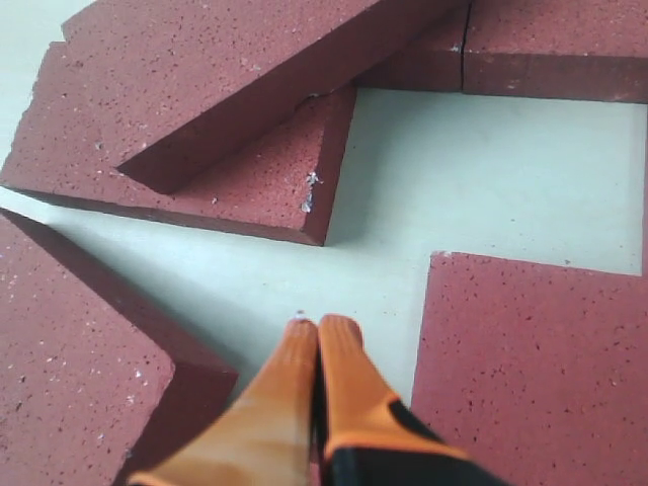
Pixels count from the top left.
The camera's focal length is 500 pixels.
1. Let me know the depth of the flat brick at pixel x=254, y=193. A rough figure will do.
12 inches.
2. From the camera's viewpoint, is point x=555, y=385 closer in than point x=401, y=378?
Yes.
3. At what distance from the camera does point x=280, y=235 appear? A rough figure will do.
13 inches.
